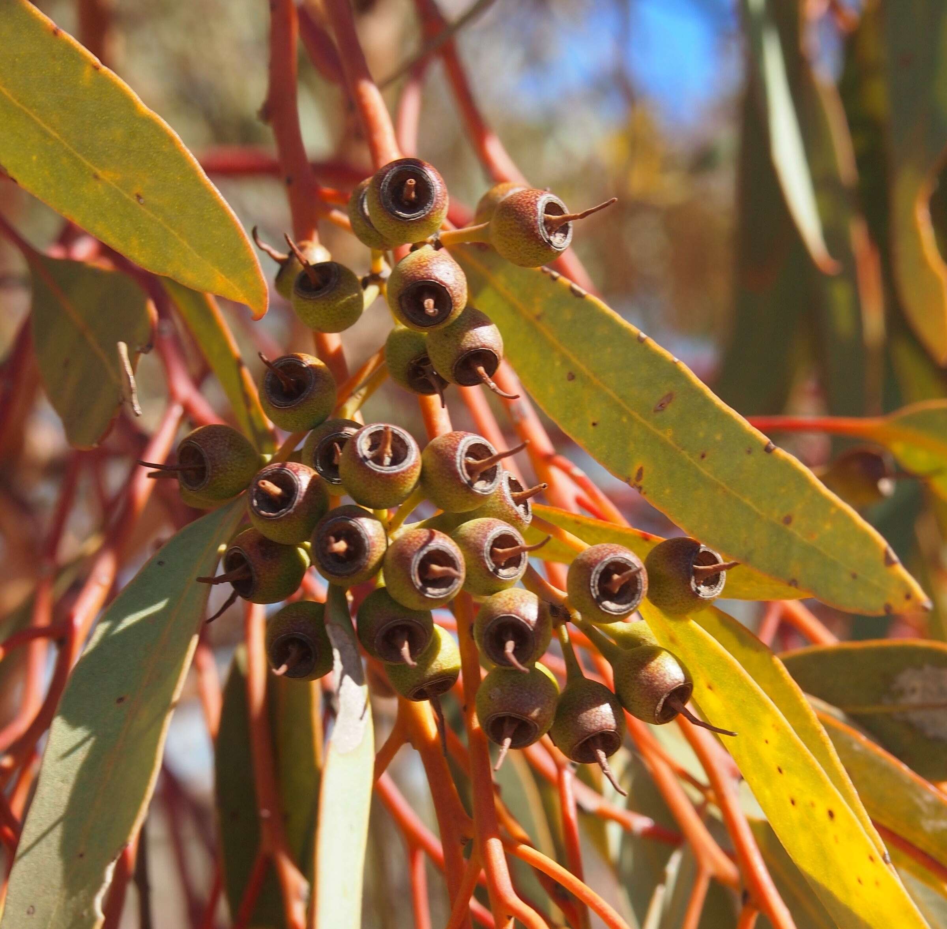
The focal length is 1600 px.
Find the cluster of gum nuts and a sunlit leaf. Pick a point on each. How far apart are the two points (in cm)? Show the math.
Cluster of gum nuts: at (441, 480), depth ≈ 17.6 cm
Sunlit leaf: at (681, 439), depth ≈ 19.2 cm
Offset across the image ≈ 2.9 cm
Depth offset = 19.2 − 17.6 = 1.6 cm
Total distance = √(offset across the image² + depth offset²) = √(2.9² + 1.6²) = 3.3 cm
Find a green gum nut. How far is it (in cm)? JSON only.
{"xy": [263, 567], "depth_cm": 17.7}
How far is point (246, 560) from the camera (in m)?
0.178
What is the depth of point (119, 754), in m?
0.183
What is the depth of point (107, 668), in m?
0.188
